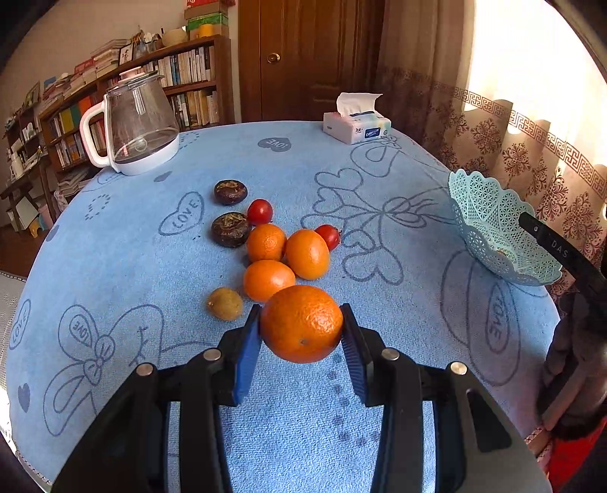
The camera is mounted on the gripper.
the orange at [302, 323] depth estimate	9 cm
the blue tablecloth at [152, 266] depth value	21 cm
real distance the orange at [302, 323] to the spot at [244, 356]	3 cm
